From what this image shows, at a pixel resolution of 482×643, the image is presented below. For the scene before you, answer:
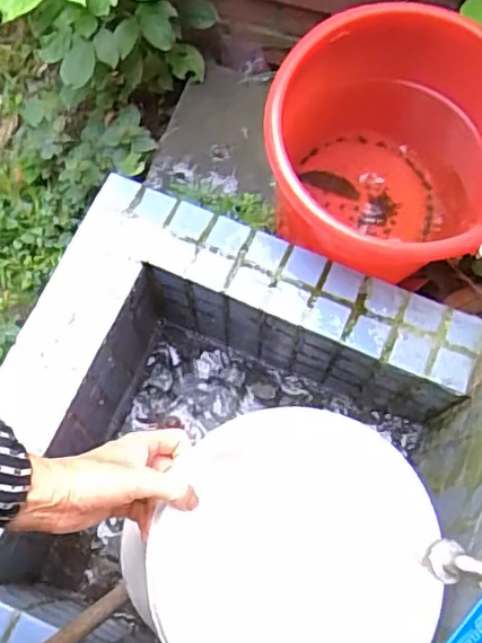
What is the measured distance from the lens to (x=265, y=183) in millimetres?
964

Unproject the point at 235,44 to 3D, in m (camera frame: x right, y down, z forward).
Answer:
(-0.010, -0.442, 1.054)

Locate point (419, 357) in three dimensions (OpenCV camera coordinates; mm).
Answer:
(204, 42, 739)

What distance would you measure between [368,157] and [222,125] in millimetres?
235

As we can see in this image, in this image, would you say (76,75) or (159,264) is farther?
(76,75)

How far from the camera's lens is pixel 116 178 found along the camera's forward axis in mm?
813

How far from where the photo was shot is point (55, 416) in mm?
718

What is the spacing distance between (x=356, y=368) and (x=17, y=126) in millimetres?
759

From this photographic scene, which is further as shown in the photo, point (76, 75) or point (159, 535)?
point (76, 75)

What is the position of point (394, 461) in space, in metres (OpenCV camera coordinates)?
(0.128, 0.118, 0.534)

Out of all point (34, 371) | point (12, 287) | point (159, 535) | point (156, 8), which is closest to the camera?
point (159, 535)

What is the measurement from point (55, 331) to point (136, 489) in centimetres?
35.0

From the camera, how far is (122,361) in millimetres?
847

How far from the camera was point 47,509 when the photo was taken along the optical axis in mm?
417

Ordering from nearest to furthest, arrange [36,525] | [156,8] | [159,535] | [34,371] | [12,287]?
1. [36,525]
2. [159,535]
3. [34,371]
4. [156,8]
5. [12,287]

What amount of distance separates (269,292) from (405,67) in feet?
1.080

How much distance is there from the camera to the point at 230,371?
0.966 metres

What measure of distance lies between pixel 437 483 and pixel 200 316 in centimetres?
37.6

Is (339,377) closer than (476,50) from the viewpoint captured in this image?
No

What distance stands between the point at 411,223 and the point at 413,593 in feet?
1.806

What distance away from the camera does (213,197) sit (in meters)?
0.976

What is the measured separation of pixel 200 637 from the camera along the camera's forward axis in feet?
1.503

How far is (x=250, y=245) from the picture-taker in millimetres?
780
